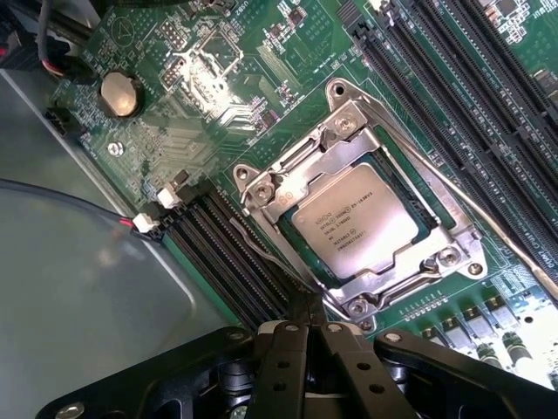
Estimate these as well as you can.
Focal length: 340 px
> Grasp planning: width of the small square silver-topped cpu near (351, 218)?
4.3cm.
